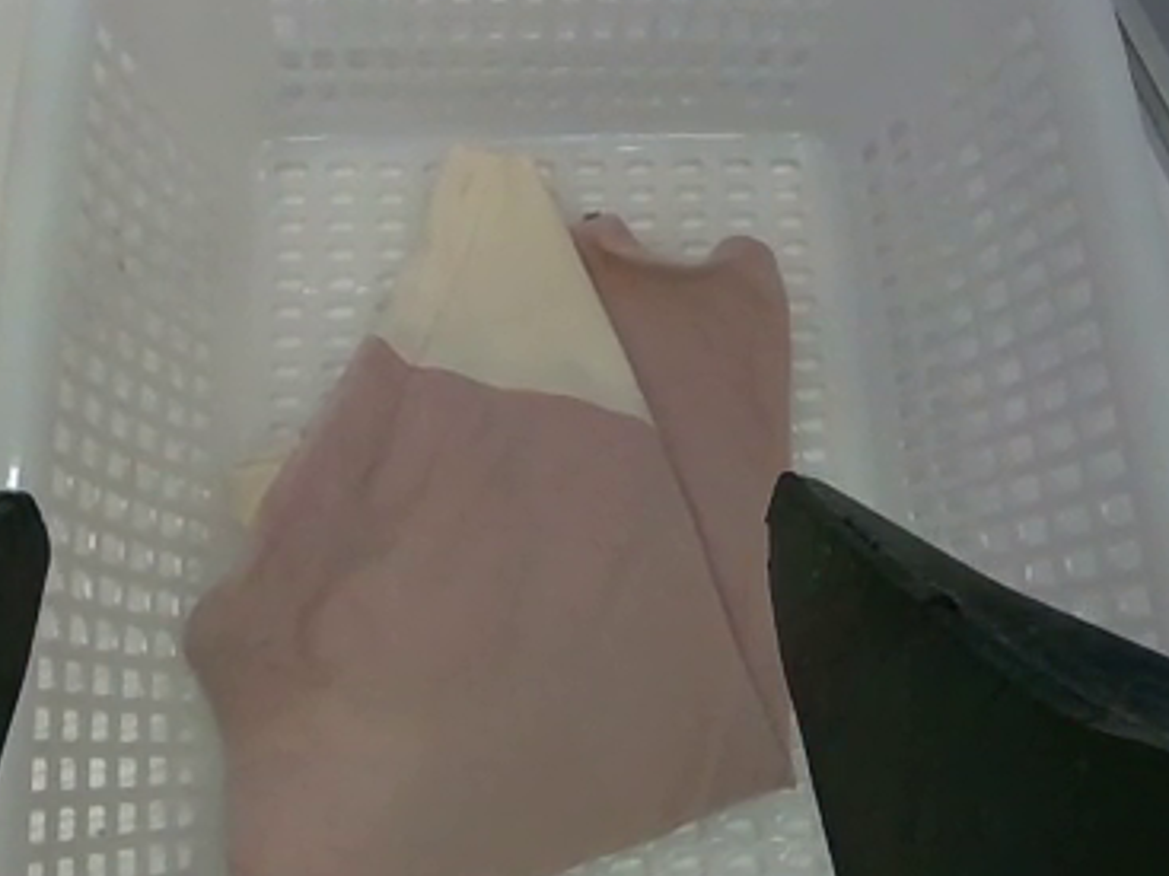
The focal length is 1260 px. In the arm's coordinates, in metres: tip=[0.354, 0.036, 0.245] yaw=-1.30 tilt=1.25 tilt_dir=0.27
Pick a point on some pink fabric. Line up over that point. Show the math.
Pink fabric: pixel (485, 660)
Where the gripper would land: (428, 703)
Offset right in the image ≈ 0.016 m
Offset up in the image ≈ 0.011 m
Image right, in the arm's axes = (cos(yaw), sin(yaw)) = (cos(-1.30), sin(-1.30)) = (0.267, -0.964)
Image up, in the arm's axes = (-sin(yaw), cos(yaw)) = (0.964, 0.267)
Move = offset right * image right + offset up * image up = 0.016 * (0.267, -0.964) + 0.011 * (0.964, 0.267) = (0.015, -0.012) m
Goal = tip + move = (0.354, 0.036) + (0.015, -0.012) = (0.369, 0.024) m
Length of the move = sqrt(0.015^2 + (-0.012)^2) = 0.019 m
Lined up before moving (within 0.02 m)? 0.019 < 0.02, so yes
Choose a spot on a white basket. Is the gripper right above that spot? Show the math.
White basket: pixel (826, 39)
Where the gripper would land: (428, 703)
Offset right in the image ≈ 0.120 m
Offset up in the image ≈ 0.186 m
Image right, in the arm's axes = (cos(yaw), sin(yaw)) = (cos(-1.30), sin(-1.30)) = (0.267, -0.964)
Image up, in the arm's axes = (-sin(yaw), cos(yaw)) = (0.964, 0.267)
Move = offset right * image right + offset up * image up = 0.120 * (0.267, -0.964) + 0.186 * (0.964, 0.267) = (0.211, -0.066) m
Goal = tip + move = (0.354, 0.036) + (0.211, -0.066) = (0.565, -0.030) m
Length of the move = sqrt(0.211^2 + (-0.066)^2) = 0.221 m
Lined up (within 0.02 m)? 0.221 >= 0.02, so no
